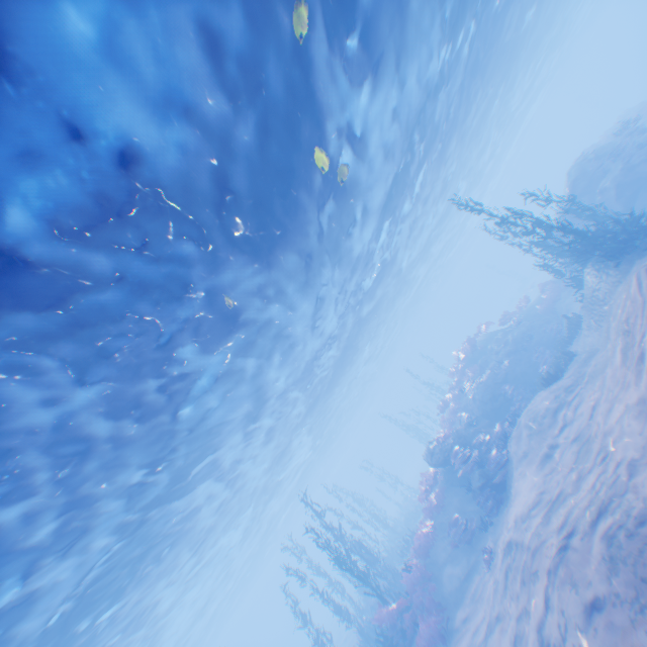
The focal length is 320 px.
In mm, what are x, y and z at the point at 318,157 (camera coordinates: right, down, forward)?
(-113, -4145, 8062)

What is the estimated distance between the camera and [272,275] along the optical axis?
13305mm

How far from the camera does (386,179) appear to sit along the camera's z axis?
17922 mm

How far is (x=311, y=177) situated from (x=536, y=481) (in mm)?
13190

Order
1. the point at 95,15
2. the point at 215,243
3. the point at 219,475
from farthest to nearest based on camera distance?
1. the point at 219,475
2. the point at 215,243
3. the point at 95,15

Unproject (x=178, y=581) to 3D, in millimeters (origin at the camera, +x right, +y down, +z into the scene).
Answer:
(-10433, 18576, 23266)

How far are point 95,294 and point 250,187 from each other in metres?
5.18

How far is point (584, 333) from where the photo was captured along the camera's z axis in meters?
15.2

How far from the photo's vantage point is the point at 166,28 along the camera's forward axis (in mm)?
6082

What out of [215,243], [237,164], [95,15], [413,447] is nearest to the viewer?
[95,15]

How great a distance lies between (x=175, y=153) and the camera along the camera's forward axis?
7414 mm

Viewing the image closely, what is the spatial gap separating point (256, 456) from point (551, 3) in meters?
45.0

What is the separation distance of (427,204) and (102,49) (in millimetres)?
25919

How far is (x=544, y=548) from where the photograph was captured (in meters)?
8.05

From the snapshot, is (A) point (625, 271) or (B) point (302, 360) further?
(B) point (302, 360)

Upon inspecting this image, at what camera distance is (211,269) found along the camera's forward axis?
10250 mm

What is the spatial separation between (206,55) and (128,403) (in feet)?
31.6

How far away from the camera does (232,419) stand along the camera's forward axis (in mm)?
17000

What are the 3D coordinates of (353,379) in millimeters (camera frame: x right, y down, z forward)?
(3690, 6943, 40031)

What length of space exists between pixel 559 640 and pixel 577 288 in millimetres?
16206

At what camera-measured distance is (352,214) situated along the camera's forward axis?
54.4 feet

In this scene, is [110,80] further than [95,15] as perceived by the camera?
Yes

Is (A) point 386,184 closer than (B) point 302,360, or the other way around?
(A) point 386,184
